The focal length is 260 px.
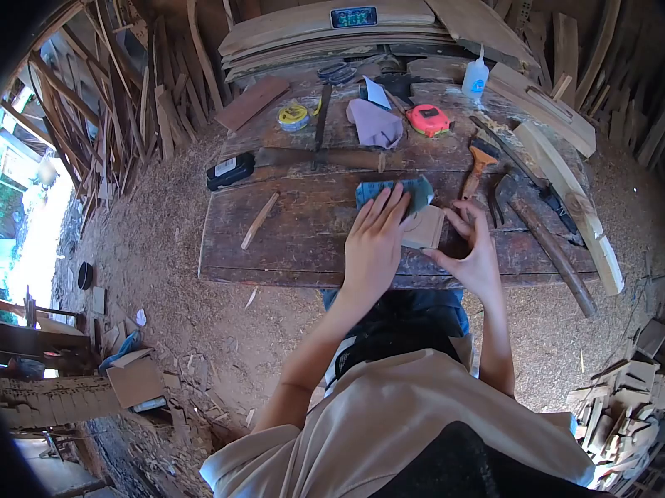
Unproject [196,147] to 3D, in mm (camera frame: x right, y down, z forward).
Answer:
(-1058, -771, 1634)

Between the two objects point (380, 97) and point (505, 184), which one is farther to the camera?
point (380, 97)

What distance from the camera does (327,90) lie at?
0.471 m

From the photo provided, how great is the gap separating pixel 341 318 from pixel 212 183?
35.2cm

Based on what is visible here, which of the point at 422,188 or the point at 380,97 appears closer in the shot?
the point at 422,188

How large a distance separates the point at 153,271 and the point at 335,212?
1.646 metres

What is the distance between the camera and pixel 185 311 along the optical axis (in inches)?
52.67

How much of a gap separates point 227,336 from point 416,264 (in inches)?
48.86

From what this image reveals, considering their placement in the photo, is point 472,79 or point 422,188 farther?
point 472,79

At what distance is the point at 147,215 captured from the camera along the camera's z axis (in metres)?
1.593

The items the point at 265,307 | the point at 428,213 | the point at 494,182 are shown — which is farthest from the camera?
the point at 265,307

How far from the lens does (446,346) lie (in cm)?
48.8

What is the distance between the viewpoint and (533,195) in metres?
0.353

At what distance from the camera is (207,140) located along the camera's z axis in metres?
1.630

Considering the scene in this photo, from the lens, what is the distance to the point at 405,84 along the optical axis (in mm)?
501

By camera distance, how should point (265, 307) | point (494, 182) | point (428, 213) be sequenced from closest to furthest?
point (428, 213) < point (494, 182) < point (265, 307)

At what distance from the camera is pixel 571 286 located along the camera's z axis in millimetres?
284

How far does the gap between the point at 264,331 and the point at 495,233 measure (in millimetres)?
1190

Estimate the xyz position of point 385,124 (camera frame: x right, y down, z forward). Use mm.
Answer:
(89, -220, 405)

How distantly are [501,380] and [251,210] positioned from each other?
1.712 feet

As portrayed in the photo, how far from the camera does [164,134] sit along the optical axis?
5.183ft

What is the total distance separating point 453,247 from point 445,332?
0.262 m

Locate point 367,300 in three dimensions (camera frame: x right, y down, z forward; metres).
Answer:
(0.045, 0.067, 0.324)
